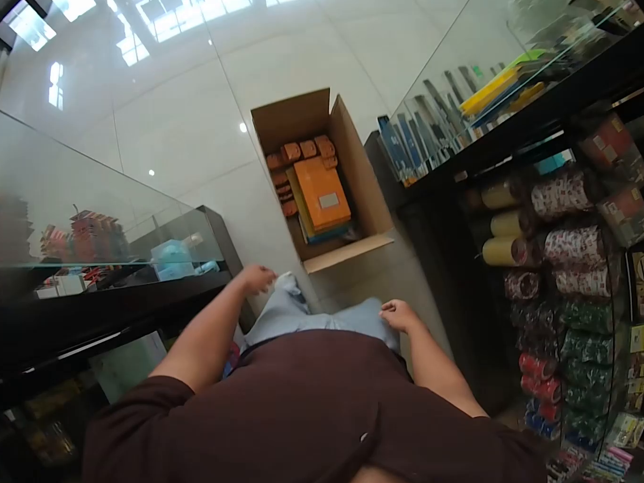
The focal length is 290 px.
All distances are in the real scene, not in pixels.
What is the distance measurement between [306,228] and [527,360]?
1160mm

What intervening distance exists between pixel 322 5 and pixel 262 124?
124.3 cm

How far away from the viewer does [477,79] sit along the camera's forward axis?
0.887 m

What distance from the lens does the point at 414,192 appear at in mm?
1173

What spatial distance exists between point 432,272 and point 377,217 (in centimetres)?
45.6

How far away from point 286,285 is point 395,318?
0.697 m

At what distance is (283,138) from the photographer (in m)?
1.175

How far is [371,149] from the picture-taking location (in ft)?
4.175

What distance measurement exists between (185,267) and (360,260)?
0.848 meters

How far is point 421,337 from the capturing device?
1.847ft

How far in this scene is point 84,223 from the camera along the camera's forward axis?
0.486m

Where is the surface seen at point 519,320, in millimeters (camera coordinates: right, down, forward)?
(699, 283, 823)

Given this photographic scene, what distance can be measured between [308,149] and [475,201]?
76.6 cm

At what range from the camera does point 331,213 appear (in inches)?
51.97

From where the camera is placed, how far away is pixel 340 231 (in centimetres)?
138.0

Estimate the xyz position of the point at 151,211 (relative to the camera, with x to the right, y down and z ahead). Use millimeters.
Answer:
(-854, -148, 1267)

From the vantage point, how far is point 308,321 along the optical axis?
0.615 meters

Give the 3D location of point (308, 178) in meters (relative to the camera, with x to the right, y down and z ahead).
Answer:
(-0.063, -0.290, 1.323)
